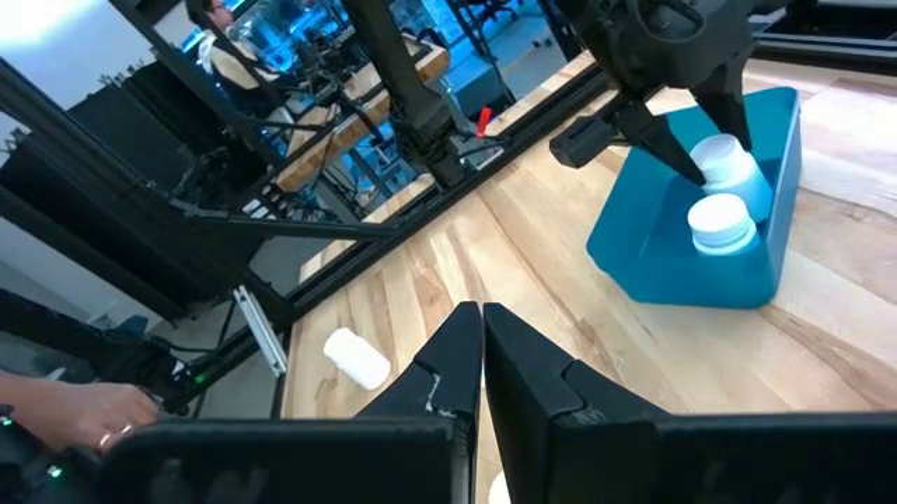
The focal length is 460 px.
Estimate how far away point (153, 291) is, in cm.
353.0
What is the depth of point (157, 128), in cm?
334.3
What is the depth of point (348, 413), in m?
0.514
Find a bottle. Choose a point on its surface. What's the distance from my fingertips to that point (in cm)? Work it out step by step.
Where the fingertips would meet: pixel (489, 326), depth ≈ 10.9 cm
Bottle: pixel (726, 165), depth ≈ 33.8 cm
Ahead = object depth − fingertip depth = 33.8 − 10.9 = 22.9 cm
Right of the fingertips ≈ 20.0 cm
Down from the fingertips ≈ -8.1 cm
Total distance = √(ahead² + right² + down²) = √(22.9² + 20.0² + (-8.1)²) = 31.5 cm
